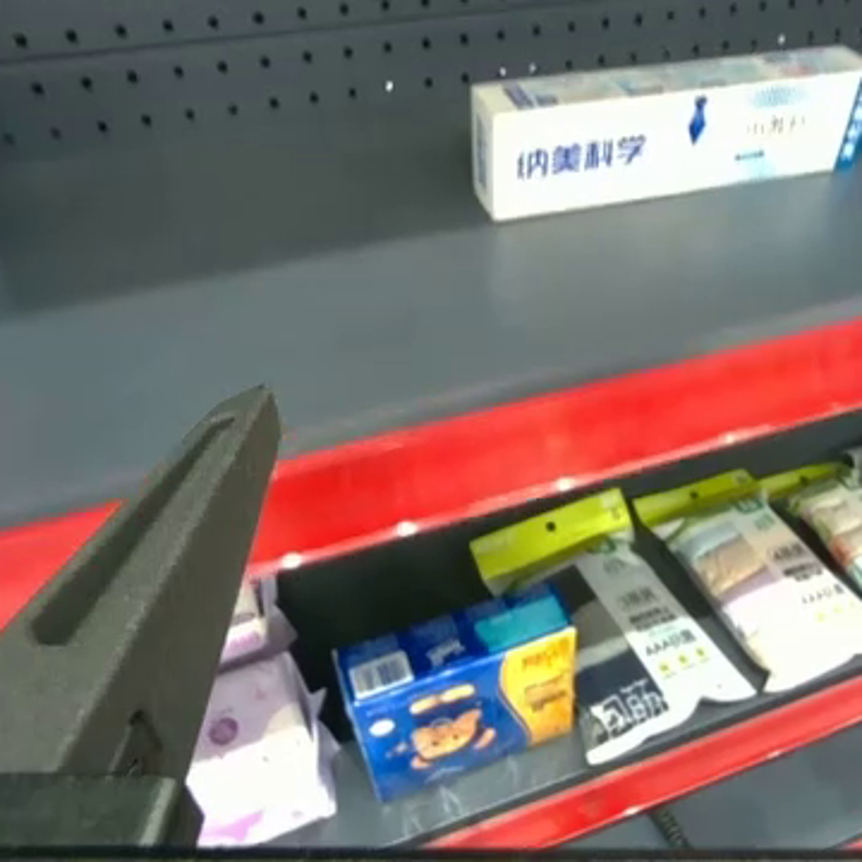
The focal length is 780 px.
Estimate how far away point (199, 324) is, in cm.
34.0
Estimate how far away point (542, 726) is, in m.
0.61
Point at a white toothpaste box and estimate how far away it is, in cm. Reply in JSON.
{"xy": [614, 135], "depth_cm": 39.3}
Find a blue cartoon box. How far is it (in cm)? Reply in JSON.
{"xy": [460, 683], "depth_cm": 53.1}
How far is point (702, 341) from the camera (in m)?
0.33
